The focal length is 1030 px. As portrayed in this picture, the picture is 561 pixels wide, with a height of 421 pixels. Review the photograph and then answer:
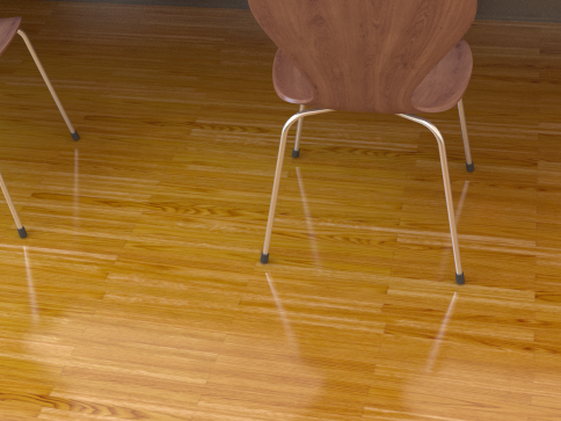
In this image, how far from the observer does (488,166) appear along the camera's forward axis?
2.41 metres

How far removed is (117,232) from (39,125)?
489 mm

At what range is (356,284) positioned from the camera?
7.05 feet

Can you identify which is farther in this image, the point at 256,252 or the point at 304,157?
the point at 304,157

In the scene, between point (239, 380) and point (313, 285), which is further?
point (313, 285)

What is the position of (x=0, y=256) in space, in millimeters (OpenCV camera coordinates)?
(-626, 104, 2267)

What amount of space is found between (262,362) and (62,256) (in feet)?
1.80

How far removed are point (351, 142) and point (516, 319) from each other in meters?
0.65

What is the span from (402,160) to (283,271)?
1.48 ft

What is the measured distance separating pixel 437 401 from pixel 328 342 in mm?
244

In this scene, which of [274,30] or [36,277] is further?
[36,277]

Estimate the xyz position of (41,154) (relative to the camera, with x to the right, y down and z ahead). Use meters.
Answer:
(-0.60, -0.14, 2.53)

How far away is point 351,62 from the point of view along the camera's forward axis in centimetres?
184

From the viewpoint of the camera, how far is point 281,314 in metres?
2.10

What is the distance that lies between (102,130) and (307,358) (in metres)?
0.92

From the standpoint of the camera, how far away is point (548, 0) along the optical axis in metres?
2.79

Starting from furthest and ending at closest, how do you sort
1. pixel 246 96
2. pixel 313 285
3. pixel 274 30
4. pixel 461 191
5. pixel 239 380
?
pixel 246 96, pixel 461 191, pixel 313 285, pixel 239 380, pixel 274 30

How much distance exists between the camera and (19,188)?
2.44m

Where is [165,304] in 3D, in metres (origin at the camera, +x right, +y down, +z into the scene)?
(-0.24, 0.20, 2.13)

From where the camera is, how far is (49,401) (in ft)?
6.43

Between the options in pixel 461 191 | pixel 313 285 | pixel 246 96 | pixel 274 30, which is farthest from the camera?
pixel 246 96

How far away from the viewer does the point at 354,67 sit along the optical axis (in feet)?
6.08

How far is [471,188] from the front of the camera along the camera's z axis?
7.72ft
